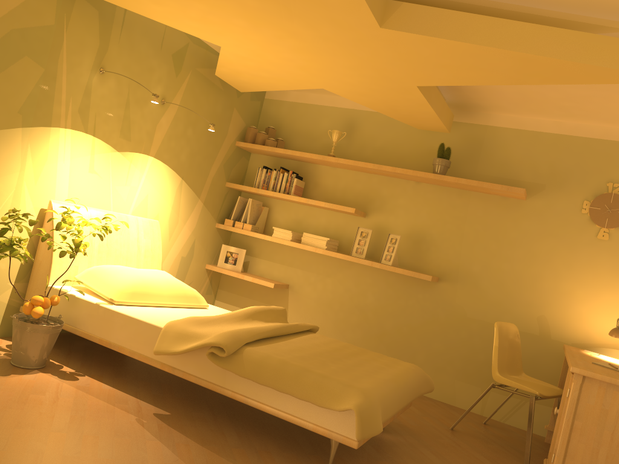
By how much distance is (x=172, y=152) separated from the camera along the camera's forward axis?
4.32 meters

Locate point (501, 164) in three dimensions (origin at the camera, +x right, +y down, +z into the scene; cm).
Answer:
(157, -55, 437)

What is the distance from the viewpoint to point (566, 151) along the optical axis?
418cm

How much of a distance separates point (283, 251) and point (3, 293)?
8.04ft

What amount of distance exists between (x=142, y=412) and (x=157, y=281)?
1.03 meters

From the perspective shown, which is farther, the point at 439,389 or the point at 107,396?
the point at 439,389

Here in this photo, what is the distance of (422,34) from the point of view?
2.68 meters

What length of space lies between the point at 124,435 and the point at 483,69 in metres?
2.57

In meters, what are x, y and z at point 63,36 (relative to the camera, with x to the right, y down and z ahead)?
(-1.49, -1.18, 3.24)

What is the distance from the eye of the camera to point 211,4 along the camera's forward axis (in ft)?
9.62

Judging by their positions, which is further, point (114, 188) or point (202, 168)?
point (202, 168)

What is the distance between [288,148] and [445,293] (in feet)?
6.61

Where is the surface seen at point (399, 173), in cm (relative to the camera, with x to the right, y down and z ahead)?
(74, -48, 444)

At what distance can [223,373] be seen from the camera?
2697 mm

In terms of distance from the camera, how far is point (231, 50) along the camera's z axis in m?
3.64

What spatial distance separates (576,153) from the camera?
13.6 ft

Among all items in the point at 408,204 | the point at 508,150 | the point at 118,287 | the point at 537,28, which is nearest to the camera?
the point at 537,28

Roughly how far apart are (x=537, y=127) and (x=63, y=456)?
3.94 m

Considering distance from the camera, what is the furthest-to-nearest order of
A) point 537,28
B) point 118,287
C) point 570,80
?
point 118,287
point 570,80
point 537,28

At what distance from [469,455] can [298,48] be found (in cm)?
266

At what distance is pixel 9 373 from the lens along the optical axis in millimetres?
2747

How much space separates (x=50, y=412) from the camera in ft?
7.88
